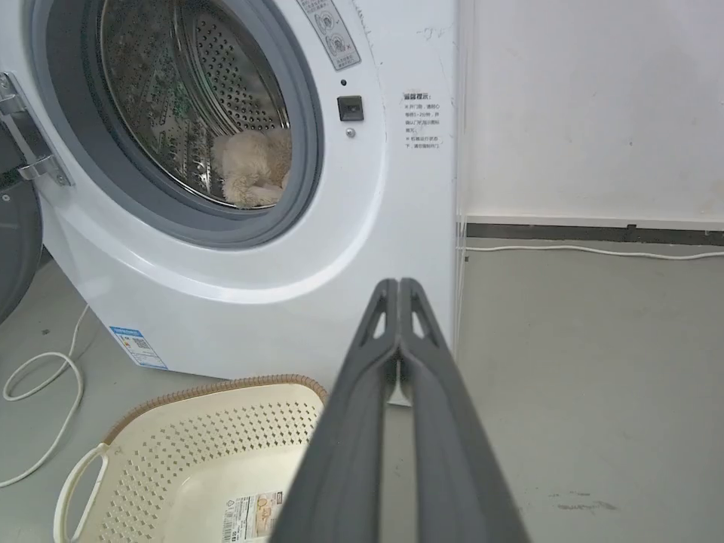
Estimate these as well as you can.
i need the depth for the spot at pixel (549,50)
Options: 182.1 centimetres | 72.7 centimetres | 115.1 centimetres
72.7 centimetres
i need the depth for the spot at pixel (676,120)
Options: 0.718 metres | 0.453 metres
0.718 metres
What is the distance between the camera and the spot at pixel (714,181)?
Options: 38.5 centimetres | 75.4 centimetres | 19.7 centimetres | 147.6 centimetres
75.4 centimetres
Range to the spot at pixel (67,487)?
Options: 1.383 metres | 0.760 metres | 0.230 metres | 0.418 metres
0.418 metres
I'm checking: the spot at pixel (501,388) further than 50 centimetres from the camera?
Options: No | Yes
Yes
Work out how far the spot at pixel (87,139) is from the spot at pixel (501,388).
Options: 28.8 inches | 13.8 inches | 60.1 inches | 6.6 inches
28.8 inches
